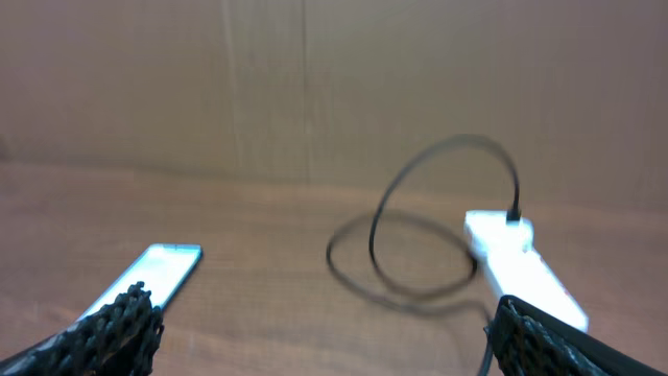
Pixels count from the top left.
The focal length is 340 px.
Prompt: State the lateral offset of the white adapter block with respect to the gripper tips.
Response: 7.8 inches right.

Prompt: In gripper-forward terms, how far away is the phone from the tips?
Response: 10.1 inches.

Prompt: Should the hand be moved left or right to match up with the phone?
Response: Left.

